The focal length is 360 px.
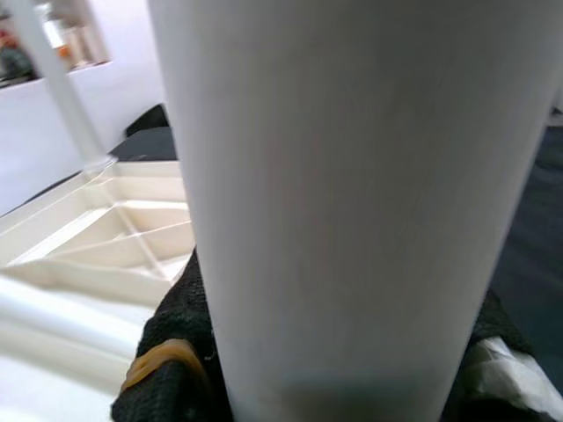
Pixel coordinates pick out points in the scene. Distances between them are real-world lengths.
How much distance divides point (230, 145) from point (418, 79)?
0.92 inches

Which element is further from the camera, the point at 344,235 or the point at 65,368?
the point at 65,368

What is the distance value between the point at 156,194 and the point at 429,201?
15.00 inches

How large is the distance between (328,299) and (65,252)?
32.2 centimetres

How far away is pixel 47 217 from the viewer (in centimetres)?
39.2

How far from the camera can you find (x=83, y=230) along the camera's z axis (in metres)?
0.345

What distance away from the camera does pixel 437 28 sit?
36 mm

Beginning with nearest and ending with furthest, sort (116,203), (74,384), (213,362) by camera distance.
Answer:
(213,362) < (74,384) < (116,203)

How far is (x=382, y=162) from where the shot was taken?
1.64 inches

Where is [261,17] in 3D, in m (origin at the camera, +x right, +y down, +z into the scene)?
(-0.002, -0.021, 0.039)

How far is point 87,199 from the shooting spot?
420mm

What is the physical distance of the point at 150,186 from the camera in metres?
0.400

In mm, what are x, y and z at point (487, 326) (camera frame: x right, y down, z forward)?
(37, 22, 63)

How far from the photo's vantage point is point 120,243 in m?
0.298

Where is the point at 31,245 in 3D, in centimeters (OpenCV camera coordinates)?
(-26.0, 4.1, 36.7)

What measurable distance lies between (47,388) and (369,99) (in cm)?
23.1

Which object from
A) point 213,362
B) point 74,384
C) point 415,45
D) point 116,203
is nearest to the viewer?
point 415,45

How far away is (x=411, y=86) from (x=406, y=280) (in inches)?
1.01

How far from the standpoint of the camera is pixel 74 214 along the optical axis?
0.406m

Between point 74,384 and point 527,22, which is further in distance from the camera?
point 74,384

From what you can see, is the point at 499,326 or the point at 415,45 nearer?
the point at 415,45

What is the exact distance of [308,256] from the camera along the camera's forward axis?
49 millimetres
